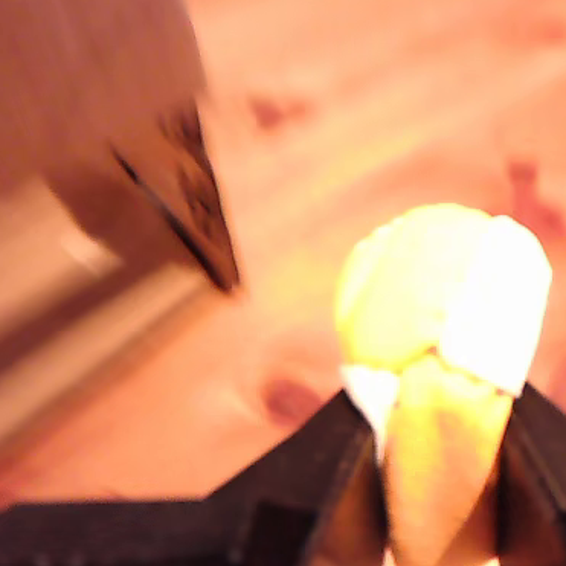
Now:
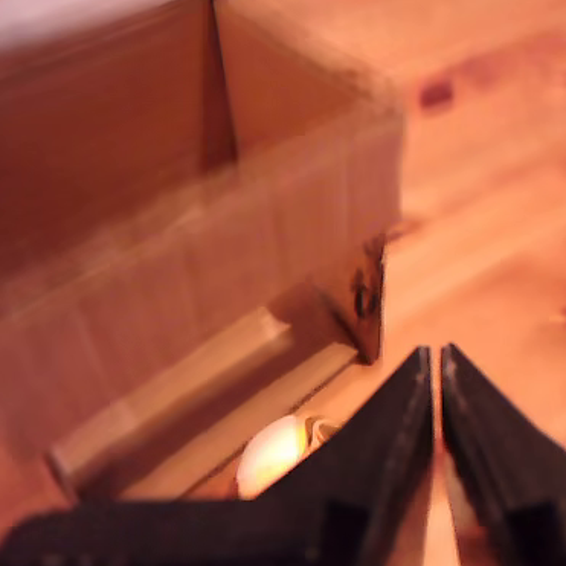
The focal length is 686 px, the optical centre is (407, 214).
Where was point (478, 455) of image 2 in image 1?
on the gripper
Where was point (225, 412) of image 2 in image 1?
[4, 358]
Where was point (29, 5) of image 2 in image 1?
out of view
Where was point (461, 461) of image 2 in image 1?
on the gripper
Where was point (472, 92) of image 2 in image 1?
out of view
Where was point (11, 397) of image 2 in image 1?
out of view
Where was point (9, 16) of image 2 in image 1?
out of view
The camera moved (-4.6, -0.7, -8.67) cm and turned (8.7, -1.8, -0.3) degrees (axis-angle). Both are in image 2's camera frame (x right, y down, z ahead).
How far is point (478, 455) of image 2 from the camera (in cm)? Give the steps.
Same point in image 1: it moves with the camera, so can't triangulate
Depth by eye ≈ 8.7 cm
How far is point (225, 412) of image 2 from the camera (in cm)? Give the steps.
Same point in image 1: (4, 358)
Lens distortion: small
Corrected for the turn = (4, 358) rotated by (-8.7, 1.8, 0.3) degrees = (14, 465)
Shift in x = 14 − 225 = -211 px
Pixels from centre = 14 − 407 = -393 px
Depth = (focal length × move right − pixels from centre × move ahead) ÷ shift = (686 × (-4.6) − (-393) × (-8.67)) ÷ (-211) = (-3155.6 − 3407.31) ÷ (-211) = -6562.91 ÷ (-211) = 31.1 cm
